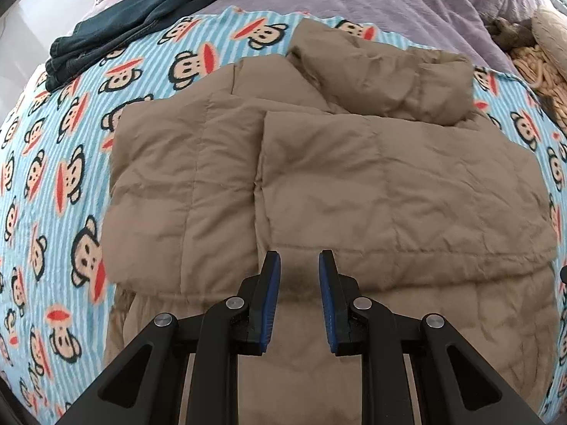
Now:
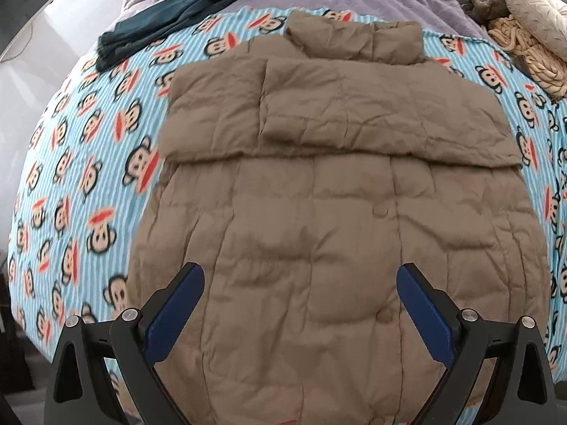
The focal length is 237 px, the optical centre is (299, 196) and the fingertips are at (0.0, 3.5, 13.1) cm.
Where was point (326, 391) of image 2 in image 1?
out of view
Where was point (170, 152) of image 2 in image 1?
[119, 282]
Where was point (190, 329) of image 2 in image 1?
out of view
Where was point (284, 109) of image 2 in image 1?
[301, 230]
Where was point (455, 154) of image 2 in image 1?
[507, 269]
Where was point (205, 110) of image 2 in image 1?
[164, 207]
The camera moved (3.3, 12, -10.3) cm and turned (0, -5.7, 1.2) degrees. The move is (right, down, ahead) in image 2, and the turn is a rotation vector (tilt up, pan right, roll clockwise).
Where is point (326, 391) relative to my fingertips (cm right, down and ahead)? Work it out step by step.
Match in image 1: out of view, so can't triangulate
Depth ≈ 16.7 cm
Right of the camera ≈ 2.6 cm
Down from the camera ≈ 18.4 cm
Offset = (right, down, depth) - fingertips = (2.6, 18.4, 16.7) - (0.0, 3.5, 13.1) = (2.6, 14.9, 3.6) cm
If I closed now, would that point be between the fingertips? no
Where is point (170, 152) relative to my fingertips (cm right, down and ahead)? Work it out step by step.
Match in image 1: (119, 282)
Lens distortion: too large to triangulate
Depth ≈ 25.1 cm
Right of the camera ≈ -15.4 cm
Down from the camera ≈ -5.3 cm
Offset = (right, down, depth) - fingertips = (-15.4, -5.3, 25.1) - (0.0, 3.5, 13.1) = (-15.4, -8.8, 12.0) cm
If I closed now, would that point be between the fingertips? no
